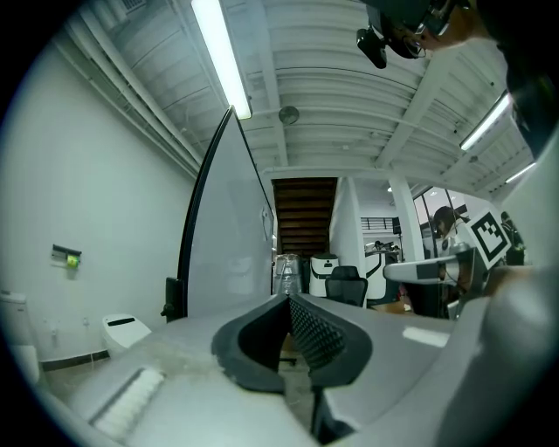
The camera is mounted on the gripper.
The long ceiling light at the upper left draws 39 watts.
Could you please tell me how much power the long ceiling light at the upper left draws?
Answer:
39 watts
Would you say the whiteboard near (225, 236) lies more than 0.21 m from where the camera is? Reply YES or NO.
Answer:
YES.
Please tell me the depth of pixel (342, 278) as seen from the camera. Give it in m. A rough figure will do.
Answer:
Around 1.5 m.
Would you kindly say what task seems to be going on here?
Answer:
The gripper seems to be held open with nothing between its jaws, so no particular task is clear.
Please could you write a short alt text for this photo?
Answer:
Fisheye view from a gripper in a white-walled workspace with a high, beamed ceiling and strip lights.
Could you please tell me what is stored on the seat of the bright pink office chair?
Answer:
The office chair is black, not pink.
